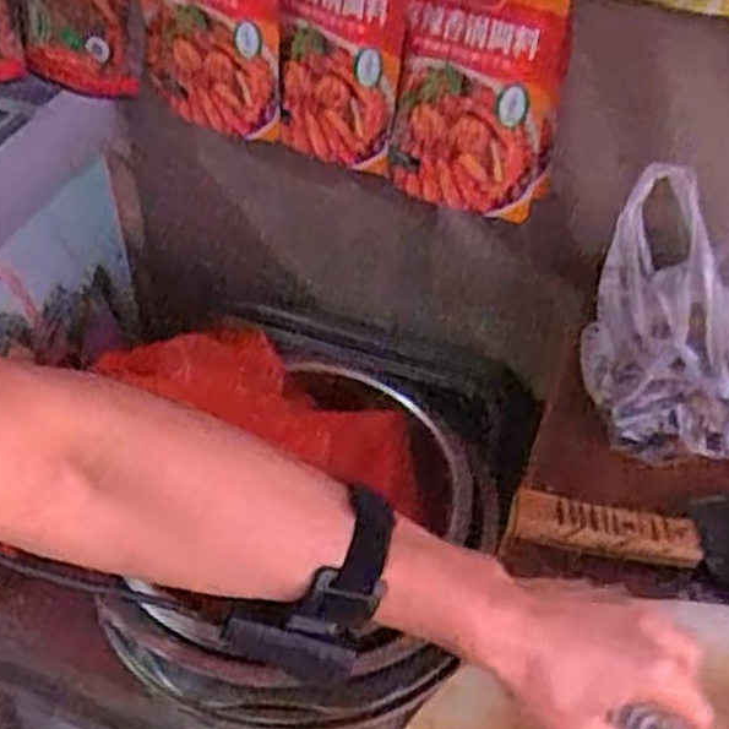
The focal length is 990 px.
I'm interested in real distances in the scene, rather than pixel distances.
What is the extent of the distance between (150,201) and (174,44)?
19.4 centimetres

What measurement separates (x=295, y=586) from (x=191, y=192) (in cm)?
75.7

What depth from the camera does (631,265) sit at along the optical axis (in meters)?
0.715

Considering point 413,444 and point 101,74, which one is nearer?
point 413,444

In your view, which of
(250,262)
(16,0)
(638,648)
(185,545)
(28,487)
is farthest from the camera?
(250,262)

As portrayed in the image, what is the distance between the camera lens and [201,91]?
1.058 meters

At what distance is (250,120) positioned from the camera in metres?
1.057

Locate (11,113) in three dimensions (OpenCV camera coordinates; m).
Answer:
(-0.404, -0.287, 1.118)

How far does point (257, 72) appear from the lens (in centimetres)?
101.3

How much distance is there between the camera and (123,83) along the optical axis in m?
1.092

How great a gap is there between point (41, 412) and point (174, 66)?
29.80 inches

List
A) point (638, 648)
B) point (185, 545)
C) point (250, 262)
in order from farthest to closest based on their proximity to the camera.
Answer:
point (250, 262)
point (638, 648)
point (185, 545)

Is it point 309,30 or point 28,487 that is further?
point 309,30

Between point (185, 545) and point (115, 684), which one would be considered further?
point (115, 684)

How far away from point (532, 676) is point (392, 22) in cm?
63.6

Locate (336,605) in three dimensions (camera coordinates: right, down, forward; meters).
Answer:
(-0.014, 0.118, 0.479)

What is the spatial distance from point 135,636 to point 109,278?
0.487 m

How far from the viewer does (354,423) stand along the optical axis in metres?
0.970

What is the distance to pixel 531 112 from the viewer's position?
35.13 inches

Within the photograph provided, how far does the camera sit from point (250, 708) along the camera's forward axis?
32.44 inches

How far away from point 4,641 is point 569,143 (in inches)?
30.77

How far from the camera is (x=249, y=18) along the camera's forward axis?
97.3cm

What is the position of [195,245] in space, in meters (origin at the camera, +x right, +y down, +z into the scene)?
(-0.201, -0.141, 1.166)
